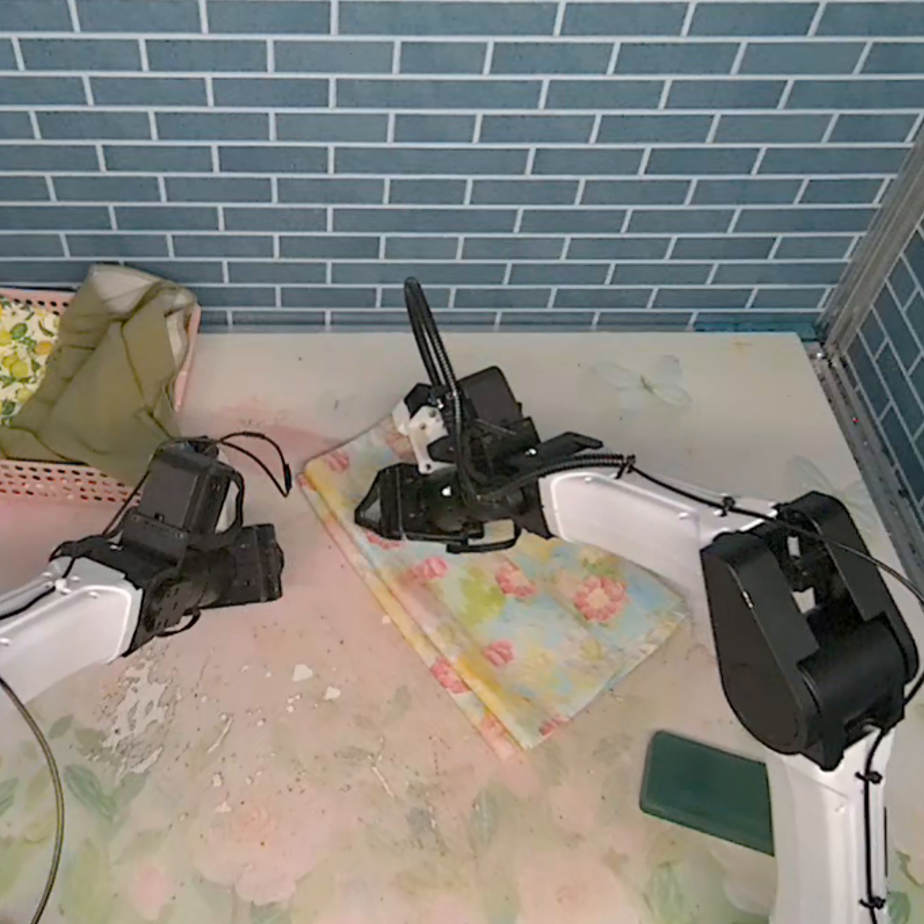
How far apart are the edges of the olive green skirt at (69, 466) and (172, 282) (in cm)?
24.2
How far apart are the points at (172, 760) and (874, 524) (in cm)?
77.2
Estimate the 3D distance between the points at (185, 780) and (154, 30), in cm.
71.1
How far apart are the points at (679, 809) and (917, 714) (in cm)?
26.2
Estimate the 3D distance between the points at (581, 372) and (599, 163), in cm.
25.2
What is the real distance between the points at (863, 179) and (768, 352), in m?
0.232
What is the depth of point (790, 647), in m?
0.550
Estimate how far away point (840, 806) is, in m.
0.589
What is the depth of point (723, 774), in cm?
87.6
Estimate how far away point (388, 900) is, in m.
0.823
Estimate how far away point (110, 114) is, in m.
1.047
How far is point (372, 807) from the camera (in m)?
0.873
